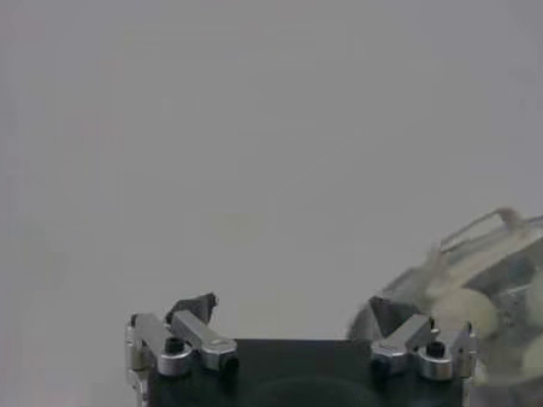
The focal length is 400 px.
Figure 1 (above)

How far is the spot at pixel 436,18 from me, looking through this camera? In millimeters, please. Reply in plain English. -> The spot at pixel 436,18 sits about 663 mm away.
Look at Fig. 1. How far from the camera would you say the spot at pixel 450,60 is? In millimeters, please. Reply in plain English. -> It's roughly 664 mm from the lens.
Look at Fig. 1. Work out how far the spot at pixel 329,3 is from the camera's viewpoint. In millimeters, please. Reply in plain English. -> 671 mm or so.
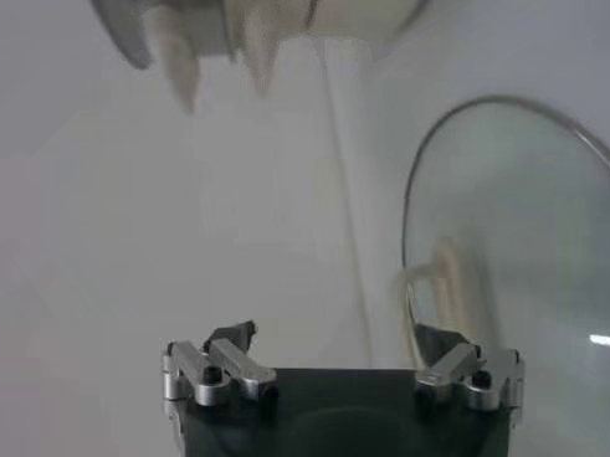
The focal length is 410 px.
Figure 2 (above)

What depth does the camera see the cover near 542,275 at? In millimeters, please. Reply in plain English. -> Looks like 225 mm.
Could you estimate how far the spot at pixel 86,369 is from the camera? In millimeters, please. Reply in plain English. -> Approximately 591 mm.
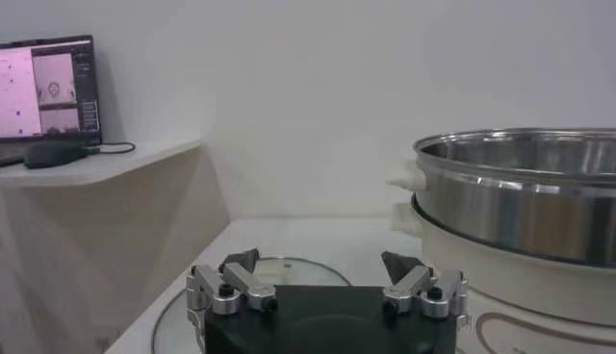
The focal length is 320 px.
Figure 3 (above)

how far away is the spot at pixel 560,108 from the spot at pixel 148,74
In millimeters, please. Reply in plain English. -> Approximately 907 mm.
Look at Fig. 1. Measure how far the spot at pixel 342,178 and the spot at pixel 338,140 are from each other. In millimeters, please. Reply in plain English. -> They're about 67 mm apart.
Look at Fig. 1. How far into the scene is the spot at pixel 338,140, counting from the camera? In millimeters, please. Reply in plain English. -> Its depth is about 680 mm.
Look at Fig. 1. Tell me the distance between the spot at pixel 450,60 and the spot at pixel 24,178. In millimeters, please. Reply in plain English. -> Close to 759 mm.
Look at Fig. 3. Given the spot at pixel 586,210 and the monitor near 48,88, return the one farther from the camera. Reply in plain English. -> That would be the monitor near 48,88.
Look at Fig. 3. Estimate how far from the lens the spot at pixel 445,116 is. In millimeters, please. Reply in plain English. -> 680 mm from the camera.
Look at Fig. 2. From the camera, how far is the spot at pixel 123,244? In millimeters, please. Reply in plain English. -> Somewhere near 597 mm.
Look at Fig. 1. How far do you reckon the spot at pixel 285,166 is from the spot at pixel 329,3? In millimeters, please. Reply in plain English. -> Just about 287 mm.
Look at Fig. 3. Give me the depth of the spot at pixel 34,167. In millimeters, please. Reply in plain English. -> Estimated at 505 mm.
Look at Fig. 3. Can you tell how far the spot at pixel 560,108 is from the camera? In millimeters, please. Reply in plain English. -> About 626 mm from the camera.
